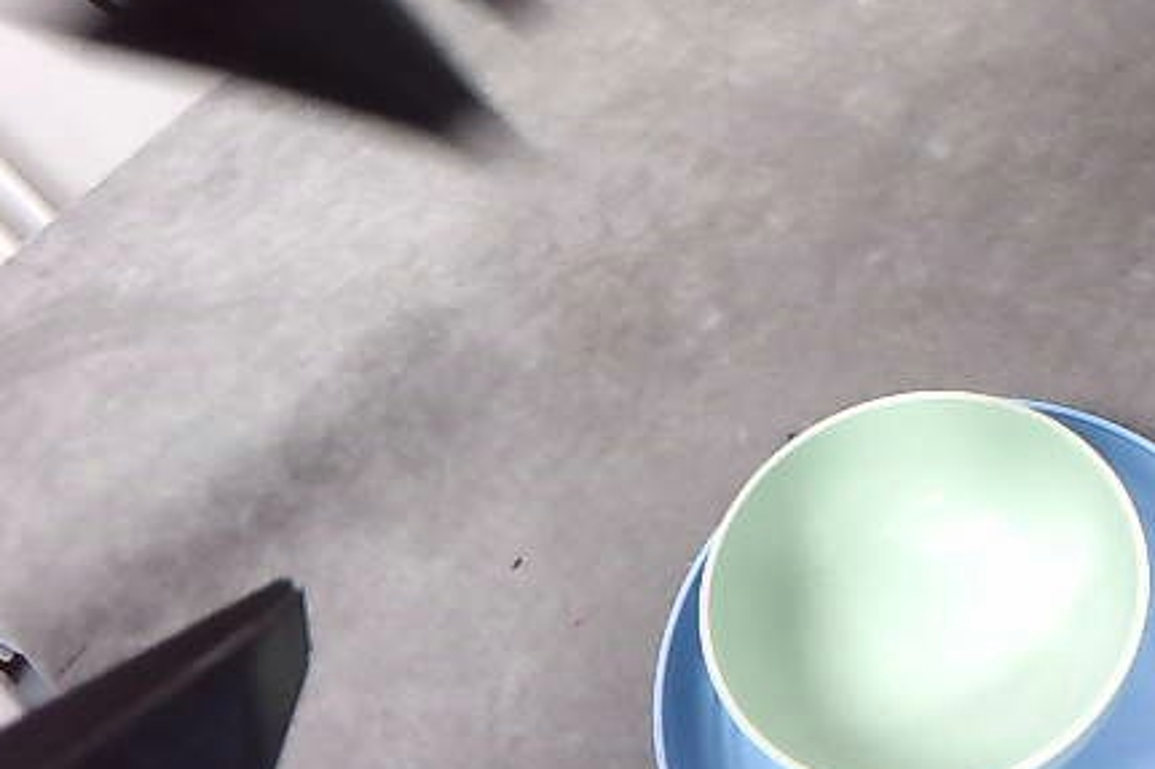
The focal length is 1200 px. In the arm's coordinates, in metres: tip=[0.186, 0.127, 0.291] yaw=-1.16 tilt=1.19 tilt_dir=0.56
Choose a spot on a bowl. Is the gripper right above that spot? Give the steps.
Bowl: pixel (920, 590)
Where the gripper would land: below the image
Offset right in the image: about -0.028 m
Offset up in the image: about 0.163 m
Image right, in the arm's axes = (cos(yaw), sin(yaw)) = (cos(-1.16), sin(-1.16)) = (0.399, -0.917)
Image up, in the arm's axes = (-sin(yaw), cos(yaw)) = (0.917, 0.399)
Move = offset right * image right + offset up * image up = -0.028 * (0.399, -0.917) + 0.163 * (0.917, 0.399) = (0.138, 0.091) m
New position = tip + move = (0.186, 0.127) + (0.138, 0.091) = (0.324, 0.218) m
Length of the move = sqrt(0.138^2 + 0.091^2) = 0.165 m
Lined up (within 0.02 m)? 0.165 >= 0.02, so no
